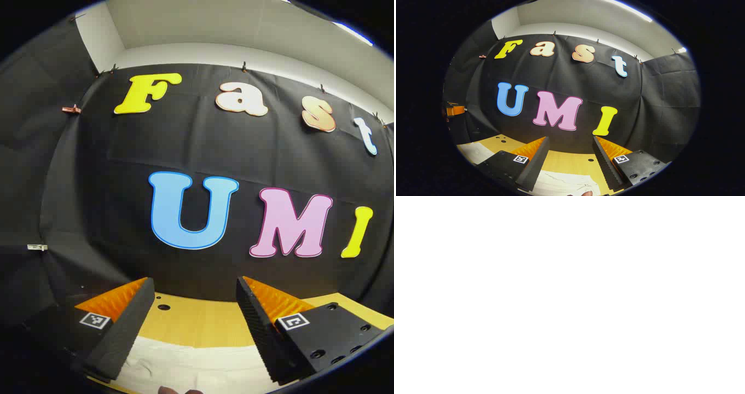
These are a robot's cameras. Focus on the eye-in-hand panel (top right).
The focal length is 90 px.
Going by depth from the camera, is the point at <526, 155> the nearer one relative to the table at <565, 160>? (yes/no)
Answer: Yes
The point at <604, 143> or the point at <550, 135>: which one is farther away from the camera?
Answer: The point at <550, 135> is the farther one.
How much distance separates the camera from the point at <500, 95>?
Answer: It's about 56.5cm away.
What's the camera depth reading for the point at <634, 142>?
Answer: Estimated at 67.1cm.
